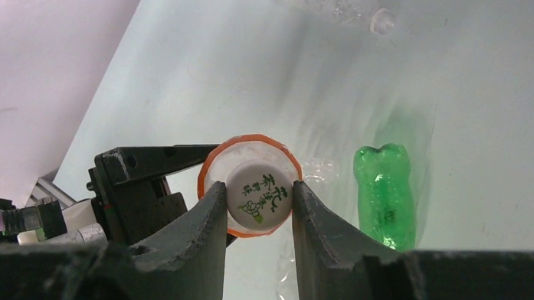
[request] On a mirror-reversed display of this view, which side of the white cap at <260, 184> would the green bottle at <381, 164> show up on, right or left?
[reply] Left
[request] Which way in the image would the white cap at <260, 184> need to slide to cover the green bottle at <381, 164>, left or right?
[reply] Right
[request] With fake shallow focus locked on the nearest part of the scene, which of the white cap at <260, 184> or the green bottle at <381, 164> would look crisper?
[reply] The white cap
[request] If the two objects were actually the same size, which would look smaller in the image, the green bottle at <381, 164> or the white cap at <260, 184>?
[reply] The green bottle
